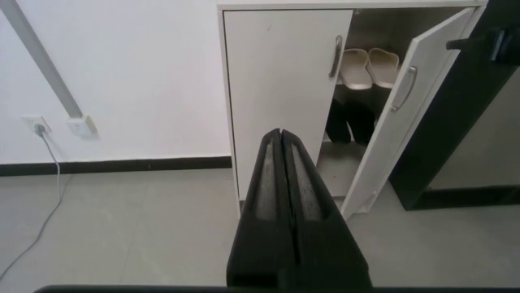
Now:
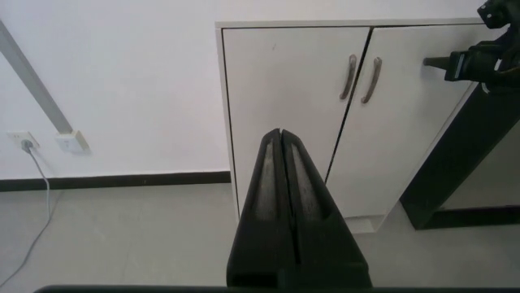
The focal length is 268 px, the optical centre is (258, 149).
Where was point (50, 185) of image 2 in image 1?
[61, 169]
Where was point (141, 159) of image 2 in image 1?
[147, 143]
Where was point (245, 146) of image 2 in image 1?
[244, 122]
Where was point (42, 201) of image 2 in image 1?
[53, 184]
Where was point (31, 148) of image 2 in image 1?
[43, 132]
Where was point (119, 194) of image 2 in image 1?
[125, 177]
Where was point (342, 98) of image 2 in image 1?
[331, 77]
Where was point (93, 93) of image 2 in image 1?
[103, 78]
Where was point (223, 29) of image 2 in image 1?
[224, 11]
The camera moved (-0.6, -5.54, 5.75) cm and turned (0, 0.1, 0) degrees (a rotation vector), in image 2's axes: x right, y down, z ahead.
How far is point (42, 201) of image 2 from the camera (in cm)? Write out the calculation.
Same point in image 1: (53, 184)
Lens distortion: small
With the camera's turn undone = (53, 184) rotated by (0, -0.1, 0) degrees = (52, 184)
Disparity in y = 184 - 201 = -17 px
Pixels from centre = 184 - 149 = 35 px
Depth = (focal length * move down - pixels from centre * move ahead) / disparity = (268 * (-5.54) - 35 * 5.75) / (-17) = (-1484.72 - 201.25) / (-17) = -1685.97 / (-17) = 99.2 cm
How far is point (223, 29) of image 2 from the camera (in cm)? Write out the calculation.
Same point in image 1: (224, 11)
Lens distortion: small
With the camera's turn undone = (224, 11) rotated by (0, -0.1, 0) degrees = (224, 11)
Disparity in y = 11 - 29 = -18 px
Pixels from centre = 11 - 149 = -138 px
Depth = (focal length * move down - pixels from centre * move ahead) / disparity = (268 * (-5.54) - (-138) * 5.75) / (-18) = (-1484.72 - (-793.5)) / (-18) = -691.22 / (-18) = 38.4 cm
